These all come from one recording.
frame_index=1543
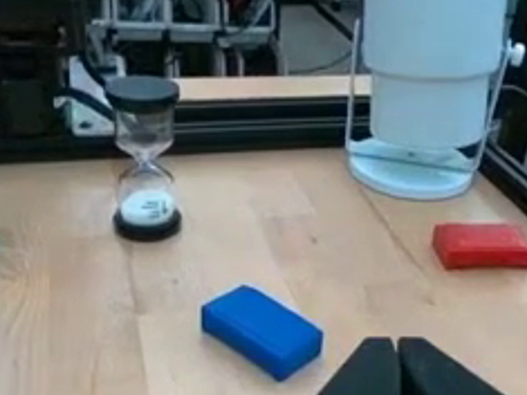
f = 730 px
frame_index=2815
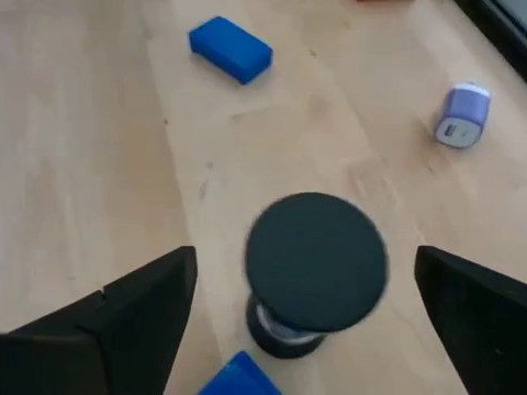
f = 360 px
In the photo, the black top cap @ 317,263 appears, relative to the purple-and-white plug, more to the left.
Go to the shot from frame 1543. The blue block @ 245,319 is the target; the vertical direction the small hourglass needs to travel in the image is down.
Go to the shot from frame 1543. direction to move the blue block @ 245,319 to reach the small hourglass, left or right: left
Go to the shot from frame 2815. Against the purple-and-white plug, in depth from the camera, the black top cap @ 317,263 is closer.
